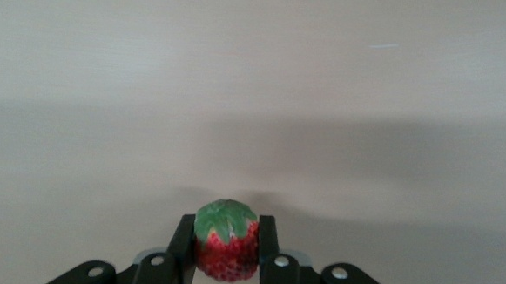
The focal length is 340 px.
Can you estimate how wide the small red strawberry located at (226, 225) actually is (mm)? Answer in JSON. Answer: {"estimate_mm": 25}
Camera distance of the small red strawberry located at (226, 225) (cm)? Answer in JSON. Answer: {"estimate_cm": 13.7}
